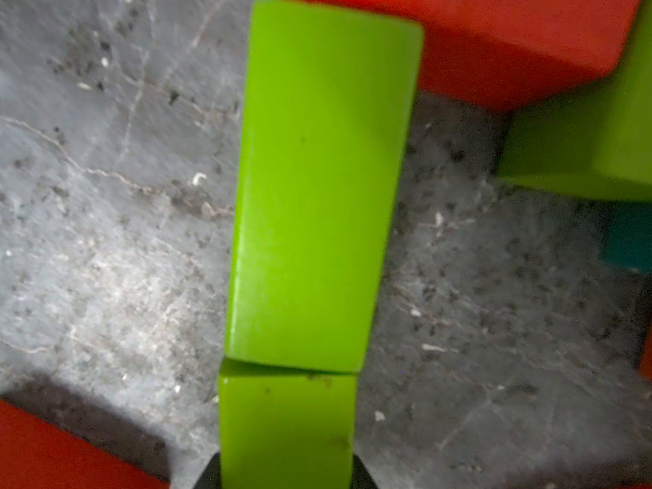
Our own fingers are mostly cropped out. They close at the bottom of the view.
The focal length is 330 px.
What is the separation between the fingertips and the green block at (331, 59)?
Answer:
9.4 cm in a straight line.
